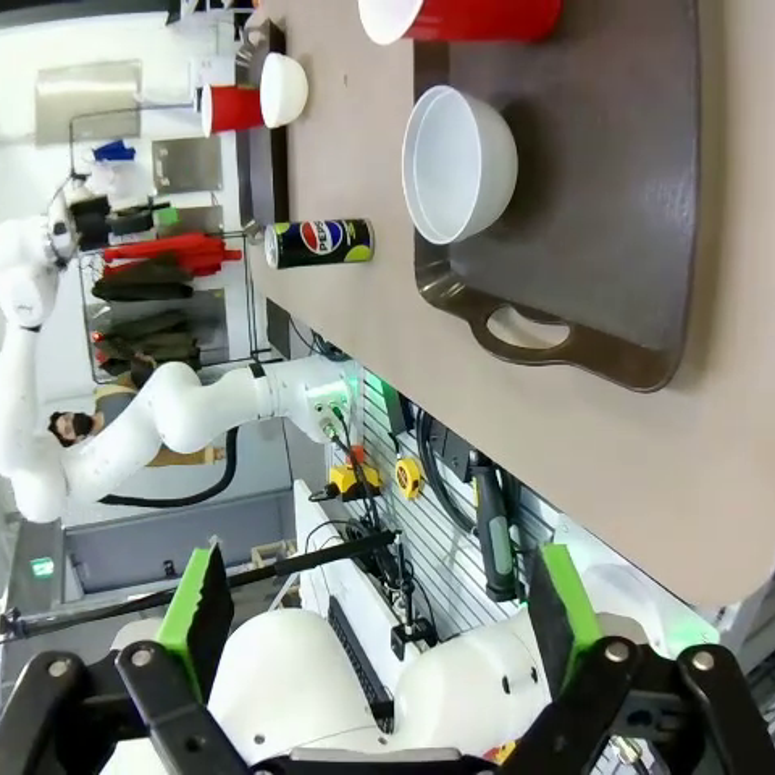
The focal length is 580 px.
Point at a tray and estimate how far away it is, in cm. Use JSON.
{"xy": [591, 249], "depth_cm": 34.2}
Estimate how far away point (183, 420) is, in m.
1.04
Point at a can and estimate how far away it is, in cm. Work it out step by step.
Pixel: (310, 242)
Endpoints: (265, 247), (372, 238)
Size in the image = sqrt((372 - 265)^2 + (247 - 238)^2) = 107 px
True size ≈ 12.1 cm
Distance from the camera = focal length * true size / size in the image = 580 * 12.1 / 107 = 65.6 cm
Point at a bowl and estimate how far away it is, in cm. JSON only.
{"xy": [457, 144], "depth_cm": 41.2}
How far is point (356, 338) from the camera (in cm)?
74.5
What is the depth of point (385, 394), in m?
1.01
